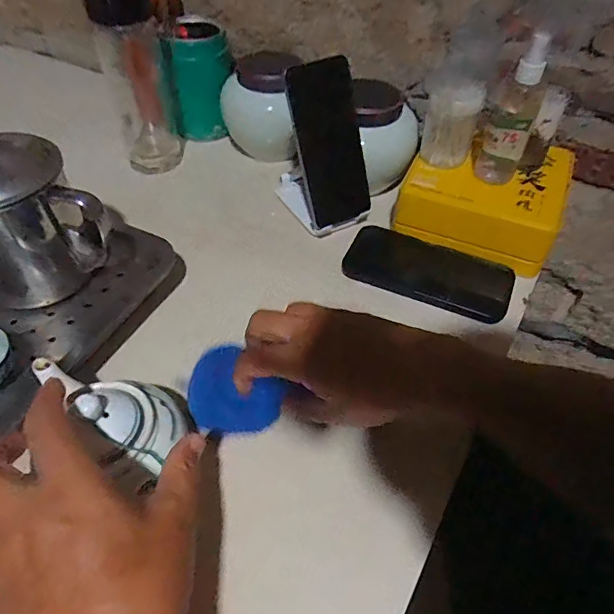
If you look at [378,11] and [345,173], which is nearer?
[345,173]

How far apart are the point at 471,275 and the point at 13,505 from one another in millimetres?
470

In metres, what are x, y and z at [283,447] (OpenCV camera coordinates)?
(-0.019, 0.111, 0.375)

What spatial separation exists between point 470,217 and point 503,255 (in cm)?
5.5

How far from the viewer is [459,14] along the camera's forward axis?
0.552m

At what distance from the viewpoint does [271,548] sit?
0.341 meters

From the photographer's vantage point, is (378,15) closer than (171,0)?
Yes

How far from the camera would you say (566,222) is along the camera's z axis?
2.069 feet

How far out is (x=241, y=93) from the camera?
609mm

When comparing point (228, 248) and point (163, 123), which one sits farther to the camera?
point (163, 123)

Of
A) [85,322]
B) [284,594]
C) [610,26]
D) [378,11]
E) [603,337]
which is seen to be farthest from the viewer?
[603,337]

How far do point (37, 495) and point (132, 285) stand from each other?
26.5cm

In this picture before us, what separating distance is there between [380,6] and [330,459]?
1.704ft

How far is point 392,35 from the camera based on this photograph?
595mm

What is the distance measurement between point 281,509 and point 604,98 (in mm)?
550

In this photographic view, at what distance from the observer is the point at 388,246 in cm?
55.9

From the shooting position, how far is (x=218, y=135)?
2.228 feet

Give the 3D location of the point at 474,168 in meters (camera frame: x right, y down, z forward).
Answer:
(0.181, -0.149, 0.532)

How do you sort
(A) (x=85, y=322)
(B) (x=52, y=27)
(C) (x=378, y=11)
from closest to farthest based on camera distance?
(A) (x=85, y=322) → (C) (x=378, y=11) → (B) (x=52, y=27)

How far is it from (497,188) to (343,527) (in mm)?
372

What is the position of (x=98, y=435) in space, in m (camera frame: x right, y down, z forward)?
(-0.129, 0.079, 0.293)

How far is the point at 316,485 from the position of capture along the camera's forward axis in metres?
0.362

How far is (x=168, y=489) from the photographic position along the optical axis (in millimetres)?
262
